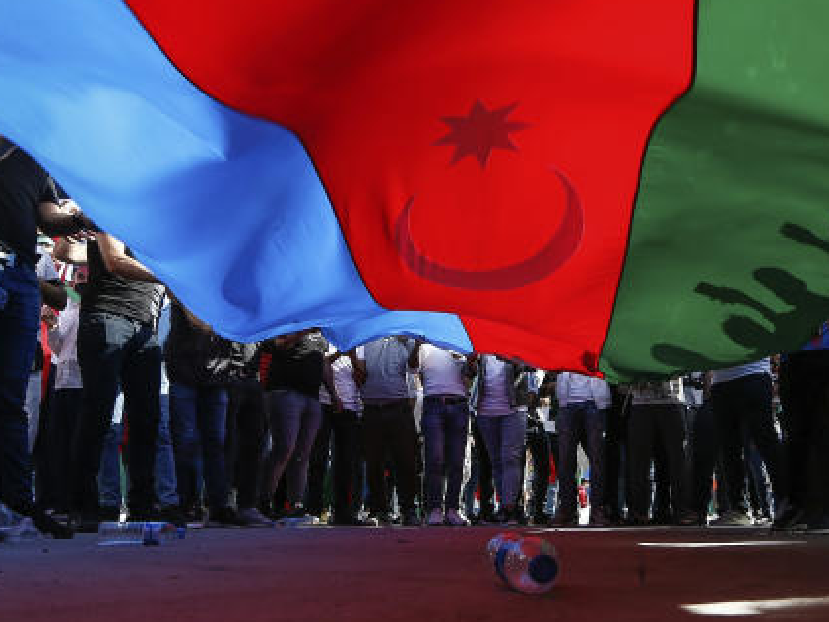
how far is the blue jeans @ <2, 386> from the point at <75, 160> in real life
Round it. 105 cm
Can you estimate how far the point at <820, 30> is from the point at <99, 101>? Round it. 159 cm
Is the blue jeans @ <2, 386> more in the foreground than the point at <820, 30>? no
depth of the point at <75, 160>
Round it. 236 cm
